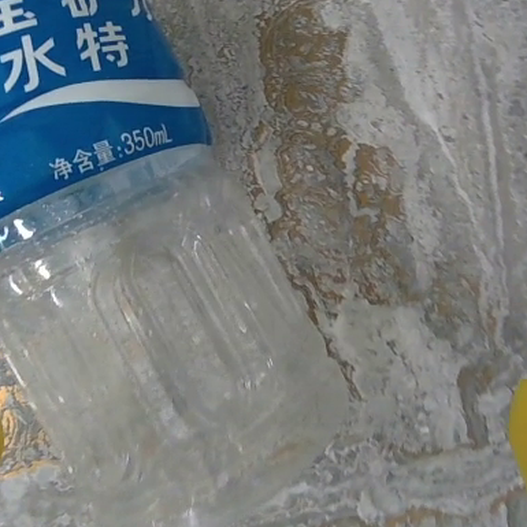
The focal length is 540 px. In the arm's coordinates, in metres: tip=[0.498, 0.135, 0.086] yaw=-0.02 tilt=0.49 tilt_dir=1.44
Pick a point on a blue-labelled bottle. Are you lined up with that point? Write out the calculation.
Blue-labelled bottle: pixel (144, 314)
Where the gripper would land: (238, 333)
Error right in the image ≈ -0.020 m
Error up in the image ≈ 0.015 m
Image right, in the arm's axes = (cos(yaw), sin(yaw)) = (cos(-0.02), sin(-0.02)) = (1.000, -0.020)
Image up, in the arm's axes = (-sin(yaw), cos(yaw)) = (0.020, 1.000)
Move = error right * image right + error up * image up = -0.020 * (1.000, -0.020) + 0.015 * (0.020, 1.000) = (-0.020, 0.015) m
Goal = tip + move = (0.498, 0.135) + (-0.020, 0.015) = (0.478, 0.150) m
Length of the move = sqrt((-0.020)^2 + 0.015^2) = 0.025 m
Lined up (within 0.02 m)? 0.025 >= 0.02, so no
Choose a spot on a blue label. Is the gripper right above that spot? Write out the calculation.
Blue label: pixel (29, 74)
Where the gripper would land: (238, 333)
Error right in the image ≈ -0.040 m
Error up in the image ≈ 0.060 m
Image right, in the arm's axes = (cos(yaw), sin(yaw)) = (cos(-0.02), sin(-0.02)) = (1.000, -0.020)
Image up, in the arm's axes = (-sin(yaw), cos(yaw)) = (0.020, 1.000)
Move = error right * image right + error up * image up = -0.040 * (1.000, -0.020) + 0.060 * (0.020, 1.000) = (-0.039, 0.061) m
Goal = tip + move = (0.498, 0.135) + (-0.039, 0.061) = (0.459, 0.196) m
Length of the move = sqrt((-0.039)^2 + 0.061^2) = 0.072 m
Lined up (within 0.02 m)? 0.072 >= 0.02, so no
